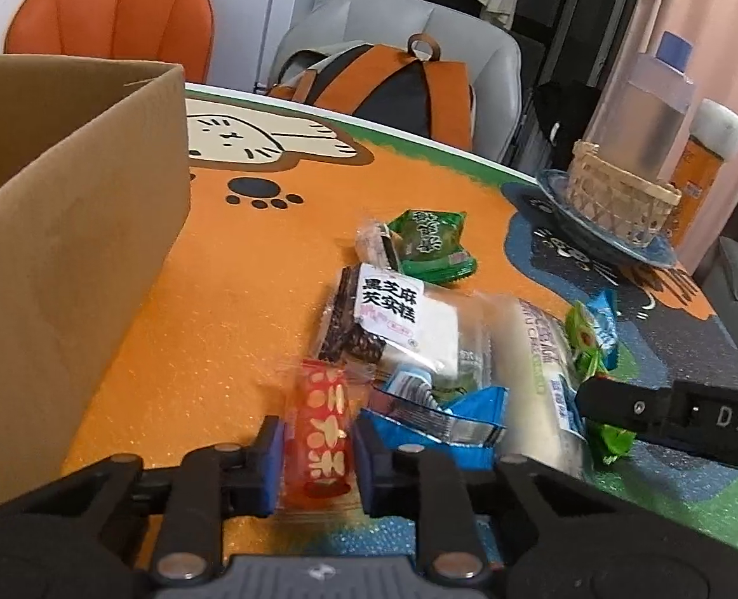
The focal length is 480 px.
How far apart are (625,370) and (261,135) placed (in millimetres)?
348

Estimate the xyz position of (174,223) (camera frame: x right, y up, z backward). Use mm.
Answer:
(-85, 34, -195)

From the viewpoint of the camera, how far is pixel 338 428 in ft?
0.459

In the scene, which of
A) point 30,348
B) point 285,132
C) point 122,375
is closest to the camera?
point 30,348

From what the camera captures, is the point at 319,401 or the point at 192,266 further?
the point at 192,266

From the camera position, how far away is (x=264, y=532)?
0.458ft

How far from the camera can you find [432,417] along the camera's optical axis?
0.498 ft

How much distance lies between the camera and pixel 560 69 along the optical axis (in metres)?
2.630

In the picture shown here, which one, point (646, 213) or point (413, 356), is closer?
point (413, 356)

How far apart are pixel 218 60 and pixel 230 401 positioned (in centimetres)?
106.3

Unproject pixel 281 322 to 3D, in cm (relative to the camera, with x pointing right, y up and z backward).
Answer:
(-4.1, -1.1, -22.0)

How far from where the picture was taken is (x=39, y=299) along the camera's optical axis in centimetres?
9.5

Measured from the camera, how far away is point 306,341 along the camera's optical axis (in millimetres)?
216

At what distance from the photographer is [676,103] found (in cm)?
31.5

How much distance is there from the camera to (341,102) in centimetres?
70.8

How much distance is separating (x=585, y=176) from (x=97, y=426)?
1.343ft

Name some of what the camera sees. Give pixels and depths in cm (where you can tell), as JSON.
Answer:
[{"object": "blue wrapper", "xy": [442, 413]}, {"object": "cardboard box", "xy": [26, 299], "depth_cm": 9.0}, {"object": "table mat", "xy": [230, 299], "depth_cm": 22.3}, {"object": "red snack packet", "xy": [323, 436], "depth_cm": 13.7}]

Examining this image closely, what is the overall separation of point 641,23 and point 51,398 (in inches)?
68.40
